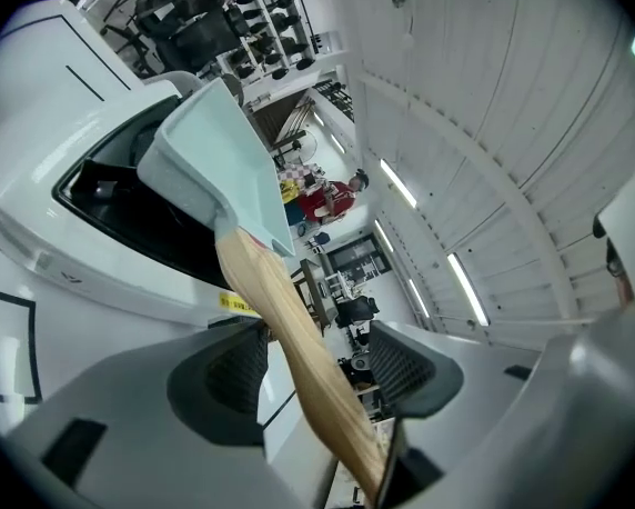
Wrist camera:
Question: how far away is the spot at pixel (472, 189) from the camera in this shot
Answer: About 1.6 m.

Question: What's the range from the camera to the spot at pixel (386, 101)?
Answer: About 2.2 m.

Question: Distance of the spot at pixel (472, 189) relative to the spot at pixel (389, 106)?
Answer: About 2.1 m.

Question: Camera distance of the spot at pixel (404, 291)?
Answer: About 5.0 m.

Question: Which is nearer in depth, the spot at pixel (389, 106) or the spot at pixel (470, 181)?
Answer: The spot at pixel (470, 181).

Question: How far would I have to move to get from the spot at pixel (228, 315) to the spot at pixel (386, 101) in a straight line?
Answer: About 3.7 m.

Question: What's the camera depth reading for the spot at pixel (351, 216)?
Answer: About 5.0 m.

